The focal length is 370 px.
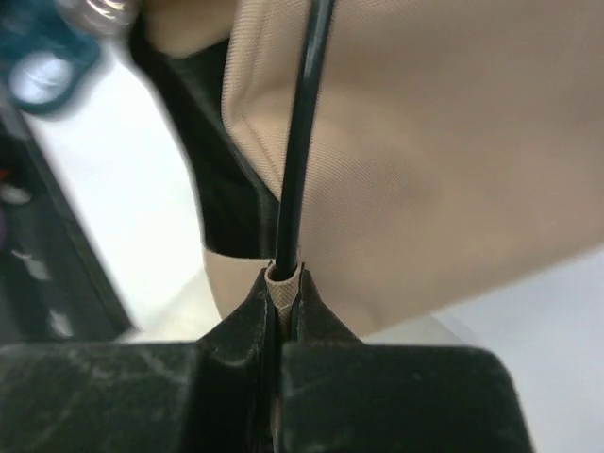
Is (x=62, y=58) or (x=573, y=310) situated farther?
(x=62, y=58)

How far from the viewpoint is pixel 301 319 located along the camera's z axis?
93mm

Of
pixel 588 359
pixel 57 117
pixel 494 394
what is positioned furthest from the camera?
pixel 57 117

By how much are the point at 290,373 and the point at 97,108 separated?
70.4cm

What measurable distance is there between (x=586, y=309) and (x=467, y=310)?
0.140 m

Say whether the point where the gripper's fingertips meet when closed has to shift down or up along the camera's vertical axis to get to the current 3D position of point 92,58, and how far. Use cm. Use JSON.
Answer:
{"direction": "up", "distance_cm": 30.2}

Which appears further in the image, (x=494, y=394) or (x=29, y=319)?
(x=29, y=319)

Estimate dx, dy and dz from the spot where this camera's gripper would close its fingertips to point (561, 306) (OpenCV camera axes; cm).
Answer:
(32.1, 7.6, 30.1)

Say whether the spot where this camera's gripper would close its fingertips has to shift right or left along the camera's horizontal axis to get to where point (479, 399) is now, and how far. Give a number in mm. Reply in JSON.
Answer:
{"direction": "right", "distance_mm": 21}

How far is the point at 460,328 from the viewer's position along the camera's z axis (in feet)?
1.502

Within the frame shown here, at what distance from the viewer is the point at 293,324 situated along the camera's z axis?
0.298 ft

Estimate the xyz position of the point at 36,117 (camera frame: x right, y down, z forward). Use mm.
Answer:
(-455, -188, 621)

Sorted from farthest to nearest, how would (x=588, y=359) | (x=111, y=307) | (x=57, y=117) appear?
(x=57, y=117) > (x=111, y=307) > (x=588, y=359)

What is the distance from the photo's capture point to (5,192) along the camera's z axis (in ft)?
1.942

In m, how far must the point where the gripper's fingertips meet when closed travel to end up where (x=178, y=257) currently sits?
0.418

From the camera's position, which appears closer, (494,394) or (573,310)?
(494,394)

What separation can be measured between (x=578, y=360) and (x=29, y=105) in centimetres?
87.1

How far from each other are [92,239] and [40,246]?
0.282 ft

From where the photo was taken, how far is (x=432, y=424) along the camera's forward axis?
30 millimetres

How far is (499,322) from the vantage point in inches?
17.91

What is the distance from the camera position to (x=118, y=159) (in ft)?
1.904

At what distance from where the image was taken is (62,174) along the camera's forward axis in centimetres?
58.7

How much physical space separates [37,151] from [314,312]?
2.262ft

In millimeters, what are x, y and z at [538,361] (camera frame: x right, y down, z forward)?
(281, 160, 440)

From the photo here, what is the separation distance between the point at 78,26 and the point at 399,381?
2.596 feet

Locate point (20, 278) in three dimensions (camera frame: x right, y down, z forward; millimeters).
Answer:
(-429, 76, 552)

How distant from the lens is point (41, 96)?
0.603 meters
